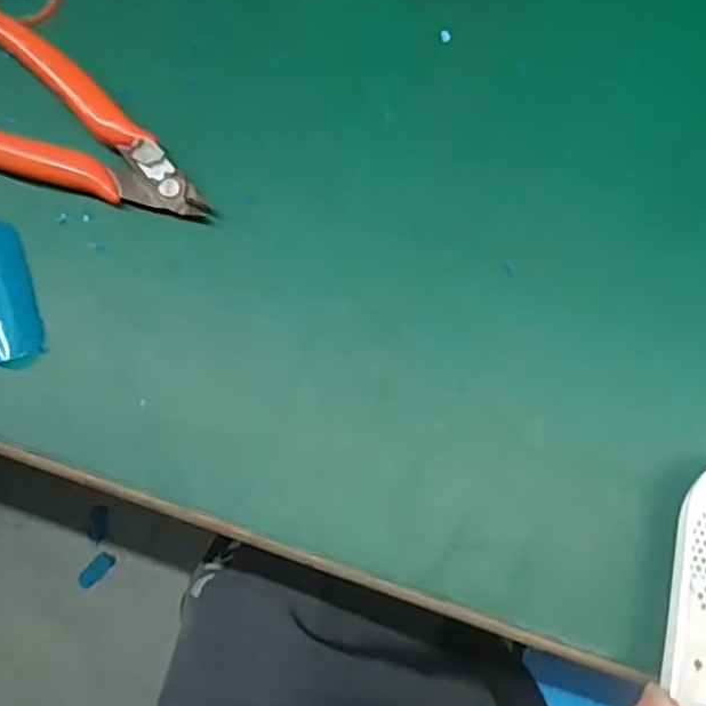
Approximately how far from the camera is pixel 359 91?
0.929 feet

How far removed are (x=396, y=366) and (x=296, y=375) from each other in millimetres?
37

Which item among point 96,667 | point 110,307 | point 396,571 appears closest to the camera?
point 396,571

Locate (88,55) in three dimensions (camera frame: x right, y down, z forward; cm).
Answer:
(-10.5, -11.8, 28.5)

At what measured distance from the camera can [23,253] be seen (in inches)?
10.63

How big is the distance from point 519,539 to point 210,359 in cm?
12.8

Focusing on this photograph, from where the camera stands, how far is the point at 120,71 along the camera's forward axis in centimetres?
28.4

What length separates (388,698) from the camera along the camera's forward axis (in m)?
0.41

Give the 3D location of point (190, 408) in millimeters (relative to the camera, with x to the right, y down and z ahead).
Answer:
(-59, 20, 258)

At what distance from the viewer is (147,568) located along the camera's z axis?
1.00m

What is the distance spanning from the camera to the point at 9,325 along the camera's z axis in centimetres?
26.4

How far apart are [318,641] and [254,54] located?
0.32 metres

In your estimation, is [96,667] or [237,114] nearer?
[237,114]

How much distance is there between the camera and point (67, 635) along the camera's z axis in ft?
3.17

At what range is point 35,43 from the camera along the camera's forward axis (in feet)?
0.93

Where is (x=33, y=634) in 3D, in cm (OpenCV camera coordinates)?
(-44.7, 39.5, 99.3)

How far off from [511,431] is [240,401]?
0.10 meters

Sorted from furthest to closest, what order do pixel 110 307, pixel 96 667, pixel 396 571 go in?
pixel 96 667, pixel 110 307, pixel 396 571

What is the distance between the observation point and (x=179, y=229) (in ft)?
0.89

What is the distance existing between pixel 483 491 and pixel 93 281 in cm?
16.3

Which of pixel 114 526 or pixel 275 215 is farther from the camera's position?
pixel 114 526

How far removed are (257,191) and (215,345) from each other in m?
0.06
